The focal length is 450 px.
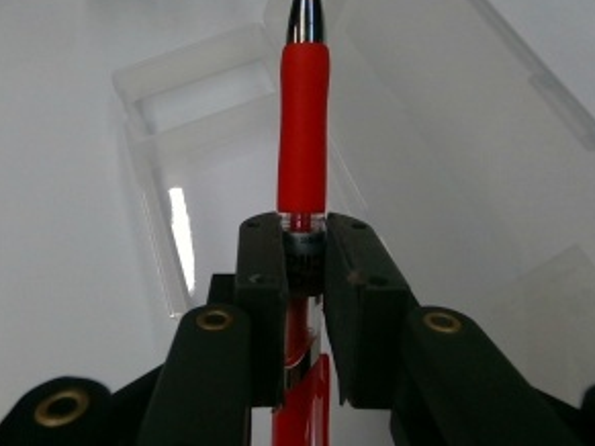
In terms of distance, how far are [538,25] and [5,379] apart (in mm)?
273

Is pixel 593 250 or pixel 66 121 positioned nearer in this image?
pixel 593 250

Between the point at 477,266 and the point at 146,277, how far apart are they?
0.408 ft

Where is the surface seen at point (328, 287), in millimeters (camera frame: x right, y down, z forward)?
(6, 13, 88)

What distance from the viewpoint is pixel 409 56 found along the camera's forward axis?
0.208 metres

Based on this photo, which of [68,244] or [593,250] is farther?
[68,244]

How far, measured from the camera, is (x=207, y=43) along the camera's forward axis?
0.200 meters

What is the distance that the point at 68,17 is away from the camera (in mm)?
238

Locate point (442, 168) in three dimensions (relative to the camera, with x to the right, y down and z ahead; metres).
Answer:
(0.058, -0.022, 0.185)

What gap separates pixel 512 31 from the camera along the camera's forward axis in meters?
0.214

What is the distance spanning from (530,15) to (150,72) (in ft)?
0.594

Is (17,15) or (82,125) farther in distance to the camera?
(17,15)

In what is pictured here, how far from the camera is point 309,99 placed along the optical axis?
9.4 centimetres

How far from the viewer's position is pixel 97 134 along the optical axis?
20.2cm

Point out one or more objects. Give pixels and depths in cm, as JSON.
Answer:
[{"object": "red pen", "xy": [305, 103], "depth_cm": 9.4}]

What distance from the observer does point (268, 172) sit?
0.188 m

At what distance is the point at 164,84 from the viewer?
0.682 feet

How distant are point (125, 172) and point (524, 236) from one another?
16.3cm
